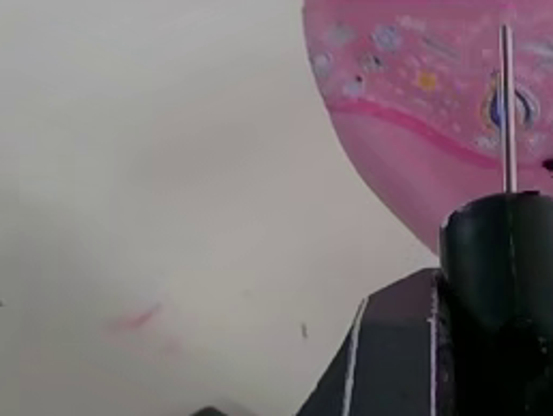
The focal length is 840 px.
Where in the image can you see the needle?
[506, 106]

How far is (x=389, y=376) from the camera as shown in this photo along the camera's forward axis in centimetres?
7.2

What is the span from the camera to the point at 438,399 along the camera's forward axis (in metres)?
0.069

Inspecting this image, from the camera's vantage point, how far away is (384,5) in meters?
0.283

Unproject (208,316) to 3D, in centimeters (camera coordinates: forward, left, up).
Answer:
(34.6, 2.6, -4.4)

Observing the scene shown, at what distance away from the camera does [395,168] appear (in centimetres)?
26.9

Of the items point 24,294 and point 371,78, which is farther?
point 24,294

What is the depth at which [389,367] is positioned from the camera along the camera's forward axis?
0.074 m

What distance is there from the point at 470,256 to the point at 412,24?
20.3cm

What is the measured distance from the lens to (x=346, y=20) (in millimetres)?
287

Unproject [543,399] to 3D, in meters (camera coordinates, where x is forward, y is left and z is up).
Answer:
(0.079, -0.026, -0.019)

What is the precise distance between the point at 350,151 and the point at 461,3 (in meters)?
0.062

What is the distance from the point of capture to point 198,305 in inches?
13.86

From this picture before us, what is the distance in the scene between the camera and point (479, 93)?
0.269 metres

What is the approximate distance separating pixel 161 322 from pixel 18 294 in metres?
0.079
